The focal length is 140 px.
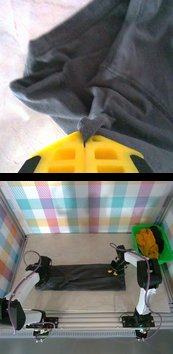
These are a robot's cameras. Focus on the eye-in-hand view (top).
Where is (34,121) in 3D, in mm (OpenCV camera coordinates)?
(-70, 46, 186)

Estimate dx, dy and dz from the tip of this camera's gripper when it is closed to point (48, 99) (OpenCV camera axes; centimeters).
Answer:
(-3.8, -2.2, 5.3)

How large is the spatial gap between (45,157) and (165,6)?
0.21 meters

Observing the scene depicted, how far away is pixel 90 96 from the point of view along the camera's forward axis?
0.558 feet

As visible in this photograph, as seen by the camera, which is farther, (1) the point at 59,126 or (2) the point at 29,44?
(1) the point at 59,126

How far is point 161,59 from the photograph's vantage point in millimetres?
184

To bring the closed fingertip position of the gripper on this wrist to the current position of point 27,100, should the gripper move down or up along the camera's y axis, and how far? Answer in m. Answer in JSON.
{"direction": "up", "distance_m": 0.022}

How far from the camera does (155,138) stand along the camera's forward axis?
0.18m

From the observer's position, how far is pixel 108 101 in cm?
16.4

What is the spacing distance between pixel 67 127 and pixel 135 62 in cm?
11.5

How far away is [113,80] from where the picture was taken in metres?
0.17

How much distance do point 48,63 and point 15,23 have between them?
6.9 cm

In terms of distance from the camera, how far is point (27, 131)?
18.6cm

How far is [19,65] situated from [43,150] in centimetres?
14.3

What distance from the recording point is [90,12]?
177mm

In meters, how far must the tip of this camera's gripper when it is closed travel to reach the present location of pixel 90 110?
0.07

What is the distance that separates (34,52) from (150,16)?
146mm

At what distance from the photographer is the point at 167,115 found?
186 millimetres

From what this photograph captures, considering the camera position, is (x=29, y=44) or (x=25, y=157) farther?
(x=25, y=157)

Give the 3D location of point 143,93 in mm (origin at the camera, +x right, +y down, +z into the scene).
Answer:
(73, 9, 181)

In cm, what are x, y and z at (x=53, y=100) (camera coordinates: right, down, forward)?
(-3.4, 1.4, 14.6)

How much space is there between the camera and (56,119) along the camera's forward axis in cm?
17.3

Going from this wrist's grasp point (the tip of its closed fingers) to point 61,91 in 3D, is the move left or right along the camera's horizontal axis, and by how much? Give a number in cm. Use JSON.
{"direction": "left", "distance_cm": 2.6}

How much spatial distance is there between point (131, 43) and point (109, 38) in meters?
0.03
